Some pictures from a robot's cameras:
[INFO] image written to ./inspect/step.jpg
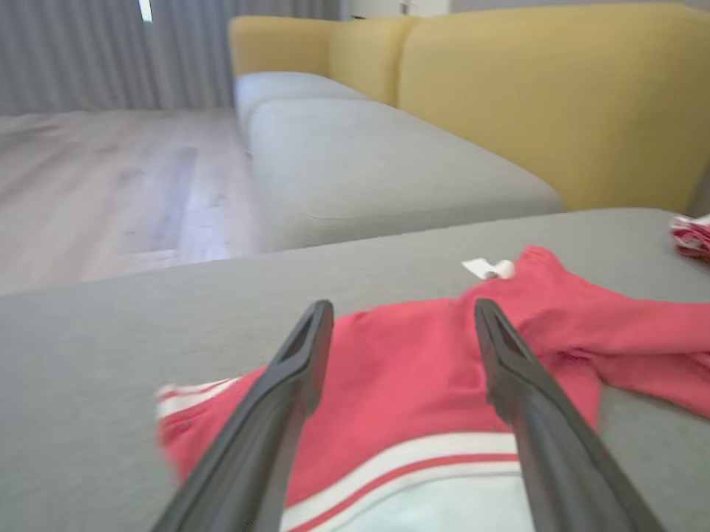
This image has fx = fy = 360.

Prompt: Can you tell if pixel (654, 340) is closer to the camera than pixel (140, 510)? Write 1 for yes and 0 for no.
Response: 0

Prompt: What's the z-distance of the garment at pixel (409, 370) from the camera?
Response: 7.9 inches

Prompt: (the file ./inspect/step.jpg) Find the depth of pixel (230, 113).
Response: 117.7 inches

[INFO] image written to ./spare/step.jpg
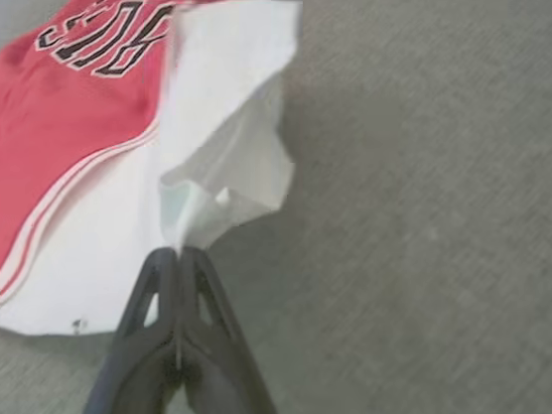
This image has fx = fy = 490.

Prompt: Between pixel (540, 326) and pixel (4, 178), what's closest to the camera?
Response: Pixel (540, 326)

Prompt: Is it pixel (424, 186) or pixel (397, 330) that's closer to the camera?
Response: Pixel (397, 330)

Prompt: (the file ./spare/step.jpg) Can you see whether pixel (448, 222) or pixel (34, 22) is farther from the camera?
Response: Pixel (34, 22)

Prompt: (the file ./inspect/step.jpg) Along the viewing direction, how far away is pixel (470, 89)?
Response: 41.4 inches

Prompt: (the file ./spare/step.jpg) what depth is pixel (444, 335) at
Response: 5.0 inches

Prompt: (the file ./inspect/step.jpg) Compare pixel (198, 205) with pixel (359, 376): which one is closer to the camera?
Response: Pixel (359, 376)

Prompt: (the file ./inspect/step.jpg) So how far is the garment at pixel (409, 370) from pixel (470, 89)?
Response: 42.5 inches

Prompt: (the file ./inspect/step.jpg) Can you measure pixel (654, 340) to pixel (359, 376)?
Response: 7.6 inches

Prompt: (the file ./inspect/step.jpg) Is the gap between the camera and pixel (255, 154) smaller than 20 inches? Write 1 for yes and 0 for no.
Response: 0

